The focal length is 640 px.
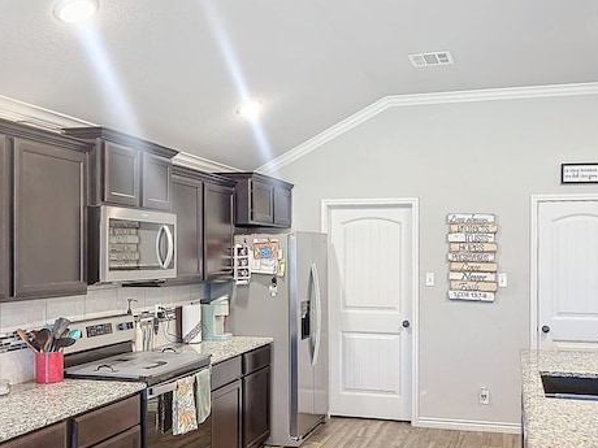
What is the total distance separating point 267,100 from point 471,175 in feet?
6.14

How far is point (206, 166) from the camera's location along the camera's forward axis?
5251 millimetres

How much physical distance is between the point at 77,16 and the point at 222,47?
93cm

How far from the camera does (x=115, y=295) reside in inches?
162

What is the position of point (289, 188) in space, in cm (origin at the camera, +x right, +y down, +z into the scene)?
(-8, -31, 576)

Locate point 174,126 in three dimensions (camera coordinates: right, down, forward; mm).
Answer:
(-813, -639, 4306)

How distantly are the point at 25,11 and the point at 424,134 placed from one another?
11.4ft

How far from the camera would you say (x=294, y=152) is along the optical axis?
18.9ft

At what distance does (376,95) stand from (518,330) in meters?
2.24

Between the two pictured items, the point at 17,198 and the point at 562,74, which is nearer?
the point at 17,198

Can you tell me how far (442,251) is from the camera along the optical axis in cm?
532

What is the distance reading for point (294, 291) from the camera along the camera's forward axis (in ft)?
16.1

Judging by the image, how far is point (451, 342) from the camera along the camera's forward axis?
5259mm

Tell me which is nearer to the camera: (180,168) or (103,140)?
(103,140)

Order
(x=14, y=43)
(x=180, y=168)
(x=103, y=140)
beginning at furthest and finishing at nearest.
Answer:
(x=180, y=168), (x=103, y=140), (x=14, y=43)

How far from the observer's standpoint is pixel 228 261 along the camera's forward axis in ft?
16.2

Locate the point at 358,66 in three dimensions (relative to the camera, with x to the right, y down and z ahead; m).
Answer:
(0.42, -1.11, 4.55)

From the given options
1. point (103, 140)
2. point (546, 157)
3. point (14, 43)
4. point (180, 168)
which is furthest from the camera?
point (546, 157)

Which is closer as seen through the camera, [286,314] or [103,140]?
[103,140]

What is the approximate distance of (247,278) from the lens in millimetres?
4991

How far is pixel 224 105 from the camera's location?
4.33 meters

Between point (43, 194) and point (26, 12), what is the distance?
2.62 feet

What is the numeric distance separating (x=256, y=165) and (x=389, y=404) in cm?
241
